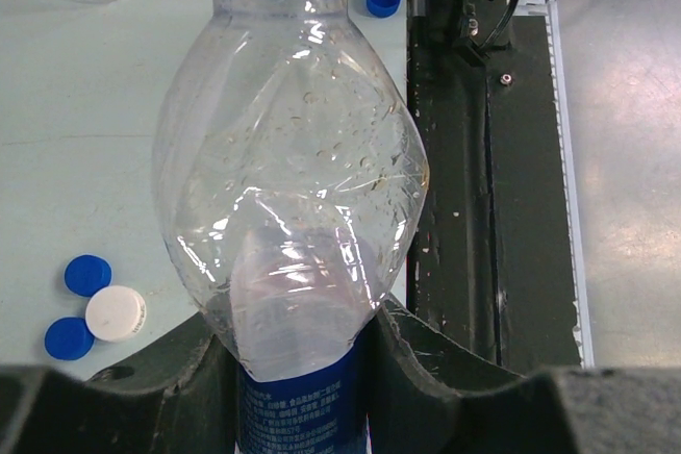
the round blue plastic cap at (386,0) is the destination; in depth from the camera, the bottle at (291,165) goes farther
The horizontal direction the white cap at (117,305) must move in the image to reach the round blue plastic cap at (386,0) is right.
If the white cap at (117,305) were picked up and set down at the bottle, it would have traveled across the image to the right.
In image terms, the vertical direction the bottle must move to reach the white cap at (117,305) is down.
Considering only the image's vertical axis, the way the round blue plastic cap at (386,0) lies from the white cap at (117,305) is up.
